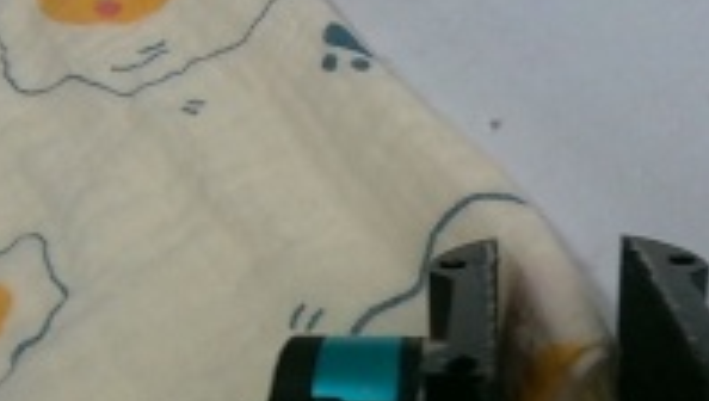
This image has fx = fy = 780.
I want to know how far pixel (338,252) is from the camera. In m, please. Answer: 0.118
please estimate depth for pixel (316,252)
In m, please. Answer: 0.120
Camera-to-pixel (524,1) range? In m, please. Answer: 0.148
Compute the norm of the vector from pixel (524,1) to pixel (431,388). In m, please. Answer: 0.101
